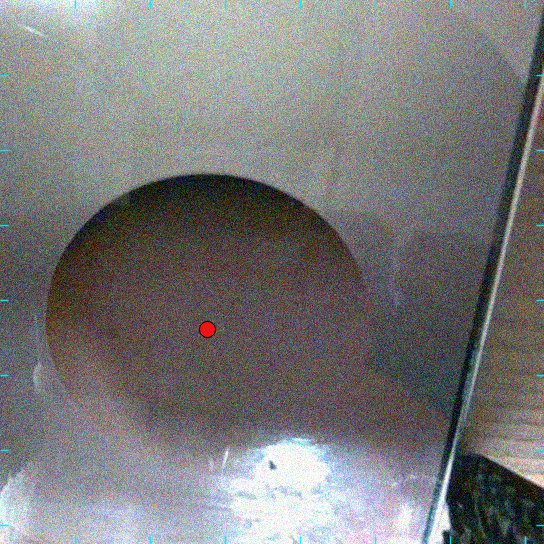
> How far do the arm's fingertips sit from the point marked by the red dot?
~3.3 cm
